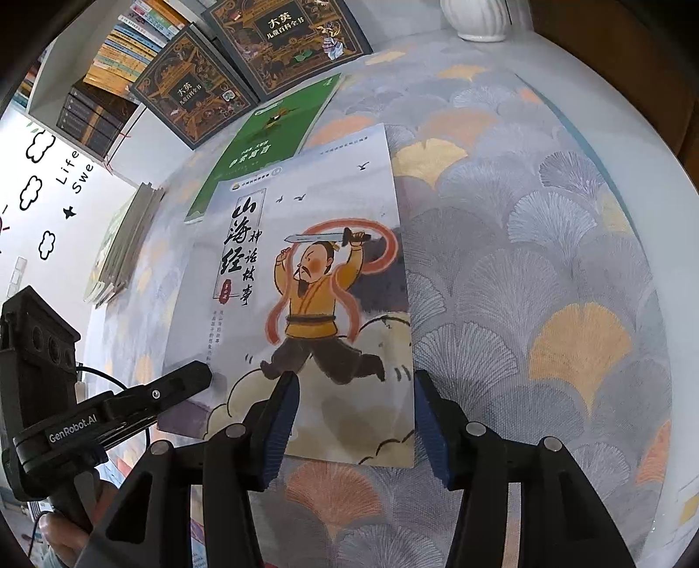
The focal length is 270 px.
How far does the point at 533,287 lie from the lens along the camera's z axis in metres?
0.109

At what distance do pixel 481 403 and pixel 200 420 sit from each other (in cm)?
18.6

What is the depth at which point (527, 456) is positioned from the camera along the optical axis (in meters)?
0.063

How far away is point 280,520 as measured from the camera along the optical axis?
4.92 inches

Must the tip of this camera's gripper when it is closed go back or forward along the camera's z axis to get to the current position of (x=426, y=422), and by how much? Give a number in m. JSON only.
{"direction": "back", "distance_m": 0.036}

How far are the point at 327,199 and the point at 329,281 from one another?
6.5 cm

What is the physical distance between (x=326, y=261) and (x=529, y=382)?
12.8cm

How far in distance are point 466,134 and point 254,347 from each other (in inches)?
8.12

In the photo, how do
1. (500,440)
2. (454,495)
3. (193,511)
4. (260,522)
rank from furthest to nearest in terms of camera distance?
1. (193,511)
2. (260,522)
3. (454,495)
4. (500,440)

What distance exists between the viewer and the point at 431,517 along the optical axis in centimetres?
9.6

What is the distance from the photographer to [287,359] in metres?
0.150

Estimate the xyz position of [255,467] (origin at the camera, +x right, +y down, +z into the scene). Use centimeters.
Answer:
(-2.8, 4.6, 6.5)

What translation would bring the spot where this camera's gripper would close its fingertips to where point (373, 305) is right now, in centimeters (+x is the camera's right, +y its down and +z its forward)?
(1.0, -3.8, 1.0)

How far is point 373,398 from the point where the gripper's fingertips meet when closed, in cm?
1.2

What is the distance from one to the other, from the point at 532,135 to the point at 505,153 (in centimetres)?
3.4

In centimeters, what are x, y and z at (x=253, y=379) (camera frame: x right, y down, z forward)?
(-6.1, 4.3, 15.6)

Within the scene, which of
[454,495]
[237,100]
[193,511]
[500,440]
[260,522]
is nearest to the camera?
[500,440]

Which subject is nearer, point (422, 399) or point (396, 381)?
point (422, 399)

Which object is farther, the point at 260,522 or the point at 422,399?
the point at 260,522

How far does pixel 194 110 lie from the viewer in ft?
1.140

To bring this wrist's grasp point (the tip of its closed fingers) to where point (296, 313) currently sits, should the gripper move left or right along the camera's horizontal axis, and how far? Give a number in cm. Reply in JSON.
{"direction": "left", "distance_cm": 3.4}

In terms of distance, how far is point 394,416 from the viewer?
0.390 feet

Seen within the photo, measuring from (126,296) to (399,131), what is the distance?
47.3 cm

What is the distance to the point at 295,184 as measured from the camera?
0.197 meters

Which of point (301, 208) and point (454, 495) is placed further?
point (301, 208)

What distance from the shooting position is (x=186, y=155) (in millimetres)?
459

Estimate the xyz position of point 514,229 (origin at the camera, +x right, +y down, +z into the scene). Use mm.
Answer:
(86, -42, 120)
